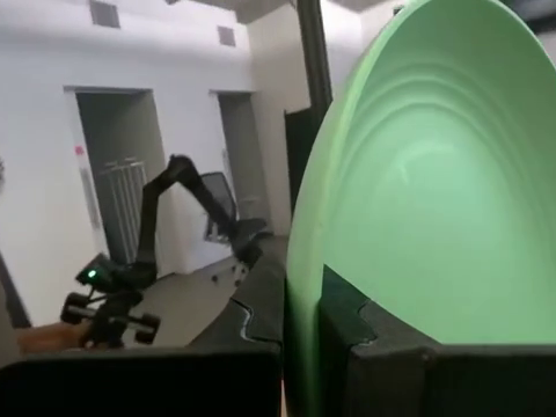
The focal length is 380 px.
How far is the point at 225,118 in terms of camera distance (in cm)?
459.6

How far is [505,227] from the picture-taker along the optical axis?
18.2 centimetres

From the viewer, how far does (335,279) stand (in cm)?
8.6

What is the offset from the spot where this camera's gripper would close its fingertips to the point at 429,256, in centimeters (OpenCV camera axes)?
(5.6, 0.3, 4.8)

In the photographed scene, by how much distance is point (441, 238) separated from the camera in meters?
0.162

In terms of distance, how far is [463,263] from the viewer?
0.168 m

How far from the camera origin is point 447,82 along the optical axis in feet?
0.521

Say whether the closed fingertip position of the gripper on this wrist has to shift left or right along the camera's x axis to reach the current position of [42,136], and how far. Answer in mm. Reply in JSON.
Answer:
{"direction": "left", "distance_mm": 1922}

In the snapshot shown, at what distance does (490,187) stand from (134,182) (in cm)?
392.5

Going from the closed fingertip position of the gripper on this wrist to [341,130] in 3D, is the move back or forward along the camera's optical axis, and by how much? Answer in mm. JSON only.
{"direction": "back", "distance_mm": 22}

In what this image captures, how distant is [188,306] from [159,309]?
243 millimetres

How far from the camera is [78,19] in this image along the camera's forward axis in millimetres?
3179

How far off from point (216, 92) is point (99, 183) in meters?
1.750

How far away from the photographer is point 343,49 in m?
4.355

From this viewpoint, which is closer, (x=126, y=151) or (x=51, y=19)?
(x=51, y=19)

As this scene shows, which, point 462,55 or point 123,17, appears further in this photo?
point 123,17

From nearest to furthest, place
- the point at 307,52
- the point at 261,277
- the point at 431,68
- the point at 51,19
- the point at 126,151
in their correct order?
the point at 261,277, the point at 431,68, the point at 307,52, the point at 51,19, the point at 126,151

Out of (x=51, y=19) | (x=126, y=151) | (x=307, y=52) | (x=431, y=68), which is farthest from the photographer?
(x=126, y=151)

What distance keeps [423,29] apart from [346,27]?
4762 millimetres

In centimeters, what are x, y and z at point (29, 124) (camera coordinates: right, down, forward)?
(-197.3, -66.6, 288.5)

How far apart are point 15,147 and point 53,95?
54.5cm

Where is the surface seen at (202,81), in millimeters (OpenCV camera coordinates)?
(-872, -1453, 4254)

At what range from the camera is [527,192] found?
190 millimetres

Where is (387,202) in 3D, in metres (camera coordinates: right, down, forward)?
(0.042, -0.003, 0.147)

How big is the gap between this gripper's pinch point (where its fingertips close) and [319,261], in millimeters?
31

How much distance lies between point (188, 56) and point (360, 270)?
4.437 meters

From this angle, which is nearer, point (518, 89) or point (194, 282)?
point (518, 89)
